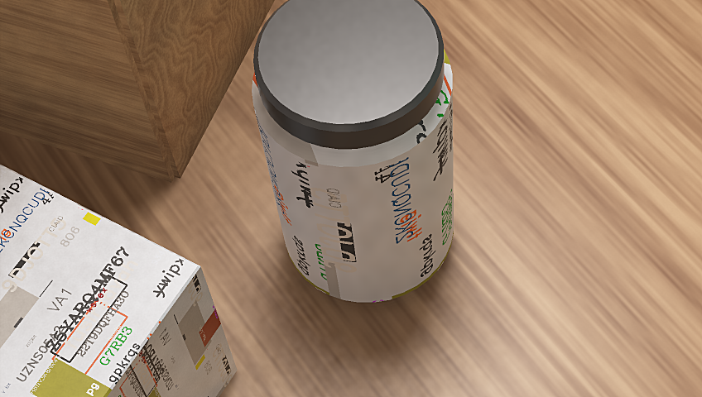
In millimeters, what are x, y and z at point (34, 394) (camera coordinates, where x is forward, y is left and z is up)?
(458, 110, -69)

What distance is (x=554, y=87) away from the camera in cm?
62.6

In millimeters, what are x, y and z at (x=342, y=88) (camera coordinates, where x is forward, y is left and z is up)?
(469, 3, 39)

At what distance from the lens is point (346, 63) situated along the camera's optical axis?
47.4cm

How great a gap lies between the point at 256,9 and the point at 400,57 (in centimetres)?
18.8

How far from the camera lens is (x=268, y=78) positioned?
473 mm

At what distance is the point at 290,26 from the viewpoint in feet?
1.592

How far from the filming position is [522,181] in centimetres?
60.0

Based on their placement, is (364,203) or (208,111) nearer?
(364,203)

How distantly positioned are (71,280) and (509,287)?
0.637 ft

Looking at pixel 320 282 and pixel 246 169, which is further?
pixel 246 169

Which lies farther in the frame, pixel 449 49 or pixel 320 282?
pixel 449 49

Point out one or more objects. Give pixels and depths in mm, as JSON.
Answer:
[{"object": "jar", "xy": [358, 142], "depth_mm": 467}]

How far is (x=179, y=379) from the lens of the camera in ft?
1.666

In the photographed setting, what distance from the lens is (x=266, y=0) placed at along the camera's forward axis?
0.655 m

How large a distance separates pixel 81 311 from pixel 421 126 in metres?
0.140

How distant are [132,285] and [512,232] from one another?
0.187 metres

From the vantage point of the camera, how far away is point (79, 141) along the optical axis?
0.613 meters
